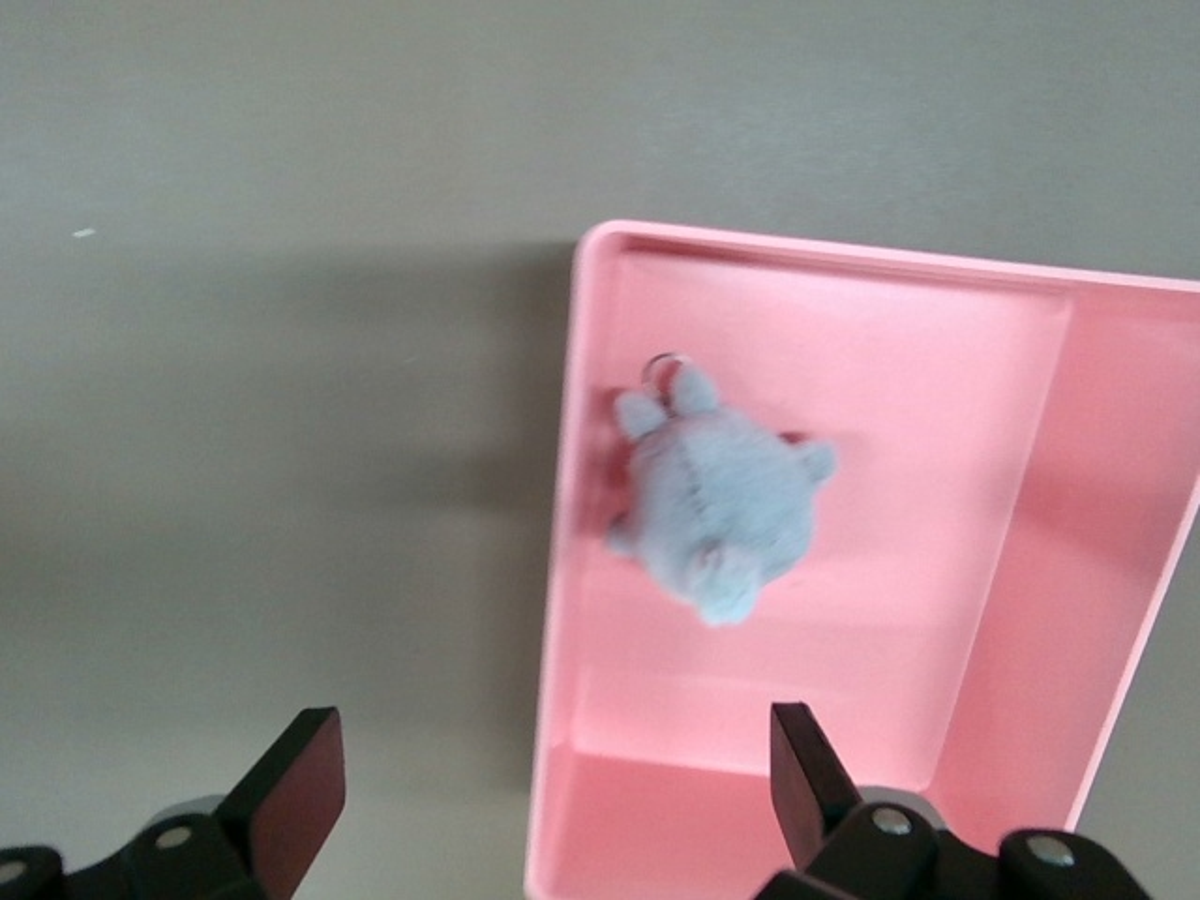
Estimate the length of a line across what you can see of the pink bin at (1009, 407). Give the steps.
Physical size ≈ 24.5 cm
Edges: (551, 558), (1157, 606)
Apparent size = √((1157 - 551)² + (606 - 558)²) = 608 px
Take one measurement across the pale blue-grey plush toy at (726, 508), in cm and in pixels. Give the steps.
Physical size ≈ 9.0 cm
Edges: (632, 454), (802, 553)
Apparent size = √((802 - 632)² + (553 - 454)²) = 197 px
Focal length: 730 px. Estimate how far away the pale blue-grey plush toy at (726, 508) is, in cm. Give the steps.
Distance from the camera = focal length × physical size / apparent size = 730 × 9.0 / 197 = 33.4 cm
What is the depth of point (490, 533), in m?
0.40
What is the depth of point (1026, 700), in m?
0.35
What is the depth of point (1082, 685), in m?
0.32
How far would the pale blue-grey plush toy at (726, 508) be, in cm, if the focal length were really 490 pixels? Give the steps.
Distance from the camera = focal length × physical size / apparent size = 490 × 9.0 / 197 = 22.4 cm
